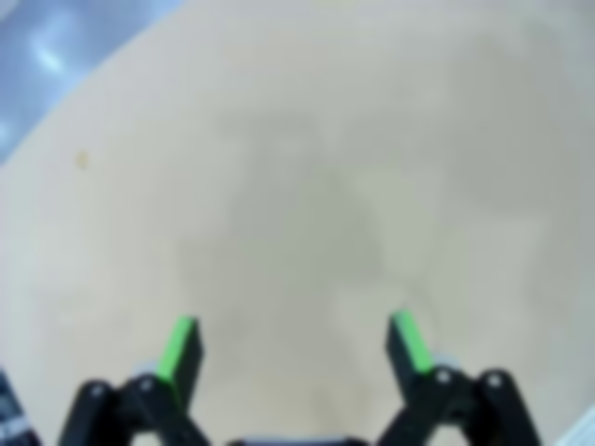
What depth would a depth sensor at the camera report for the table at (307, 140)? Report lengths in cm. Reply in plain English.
The table at (307, 140) lies at roughly 26.6 cm from the camera.

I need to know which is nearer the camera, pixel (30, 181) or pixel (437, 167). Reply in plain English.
The nearer to the camera, of pixel (30, 181) and pixel (437, 167), is pixel (437, 167).

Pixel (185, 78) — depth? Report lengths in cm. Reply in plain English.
Looking through the camera, pixel (185, 78) is about 28.6 cm away.

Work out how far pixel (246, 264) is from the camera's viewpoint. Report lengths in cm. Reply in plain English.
The range from the camera to pixel (246, 264) is 25.9 cm.

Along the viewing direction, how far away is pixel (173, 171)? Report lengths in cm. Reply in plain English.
The picture puts pixel (173, 171) at a depth of 27.5 cm.

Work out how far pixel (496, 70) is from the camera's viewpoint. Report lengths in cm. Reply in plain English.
In this image, the depth of pixel (496, 70) is roughly 25.7 cm.

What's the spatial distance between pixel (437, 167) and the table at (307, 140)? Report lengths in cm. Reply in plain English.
The actual distance between pixel (437, 167) and the table at (307, 140) is close to 10.8 cm.

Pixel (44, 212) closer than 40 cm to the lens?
yes

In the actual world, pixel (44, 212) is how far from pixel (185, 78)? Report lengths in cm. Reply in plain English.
The distance of pixel (44, 212) from pixel (185, 78) is about 20.5 cm.

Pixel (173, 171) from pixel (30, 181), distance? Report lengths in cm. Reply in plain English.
The 3D distance between pixel (173, 171) and pixel (30, 181) comes to 19.7 cm.

